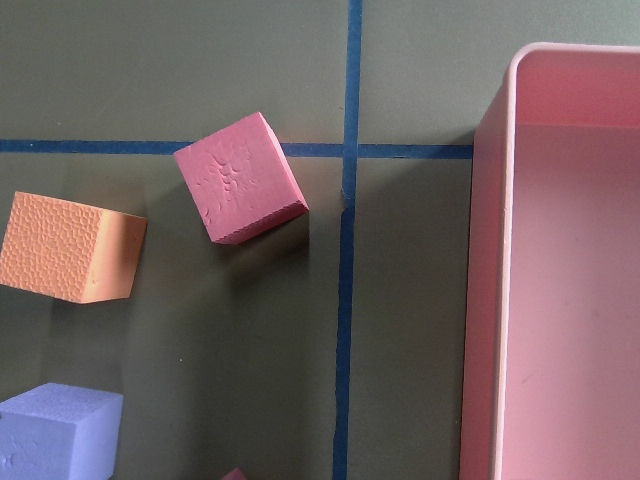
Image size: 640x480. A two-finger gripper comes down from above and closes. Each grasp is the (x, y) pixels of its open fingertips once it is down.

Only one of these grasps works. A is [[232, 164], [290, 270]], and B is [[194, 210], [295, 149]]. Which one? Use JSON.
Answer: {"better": "B", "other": "finger_hits_object"}

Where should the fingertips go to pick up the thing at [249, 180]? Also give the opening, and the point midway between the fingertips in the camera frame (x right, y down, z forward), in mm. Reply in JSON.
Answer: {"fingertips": [[193, 210], [302, 158]], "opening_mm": 82, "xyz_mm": [-50, -36, 313]}

